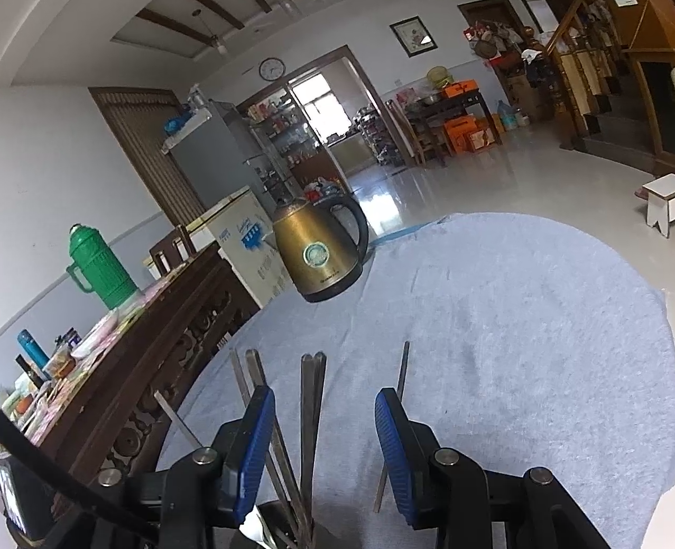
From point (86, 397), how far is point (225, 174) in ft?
10.025

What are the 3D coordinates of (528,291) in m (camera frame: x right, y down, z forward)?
(0.270, 0.017, 0.399)

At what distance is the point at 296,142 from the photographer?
4.805 meters

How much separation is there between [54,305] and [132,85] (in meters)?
3.228

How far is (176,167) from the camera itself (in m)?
3.102

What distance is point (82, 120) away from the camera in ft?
6.342

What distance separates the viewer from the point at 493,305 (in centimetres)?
41.7

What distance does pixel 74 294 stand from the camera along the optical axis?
55.63 inches

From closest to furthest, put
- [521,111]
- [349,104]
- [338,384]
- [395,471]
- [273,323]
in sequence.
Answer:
[395,471] → [338,384] → [273,323] → [521,111] → [349,104]

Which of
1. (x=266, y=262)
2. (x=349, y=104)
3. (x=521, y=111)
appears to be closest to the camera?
(x=266, y=262)

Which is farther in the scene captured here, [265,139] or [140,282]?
[265,139]

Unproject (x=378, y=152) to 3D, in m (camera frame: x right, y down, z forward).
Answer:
(0.677, -1.982, 4.936)

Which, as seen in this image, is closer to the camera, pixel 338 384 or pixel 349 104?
pixel 338 384

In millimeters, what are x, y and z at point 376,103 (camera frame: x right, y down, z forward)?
(614, -2629, 4436)

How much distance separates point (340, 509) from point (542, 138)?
161.76 inches

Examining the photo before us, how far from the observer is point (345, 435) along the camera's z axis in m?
0.353

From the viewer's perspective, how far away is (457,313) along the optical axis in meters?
0.446

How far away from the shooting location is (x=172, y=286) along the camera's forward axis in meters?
0.791

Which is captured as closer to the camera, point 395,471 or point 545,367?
point 395,471

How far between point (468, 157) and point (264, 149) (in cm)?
256.2

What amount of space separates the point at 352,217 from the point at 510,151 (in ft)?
10.909

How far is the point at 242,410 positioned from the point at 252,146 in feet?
11.595

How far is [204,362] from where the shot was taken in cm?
77.7
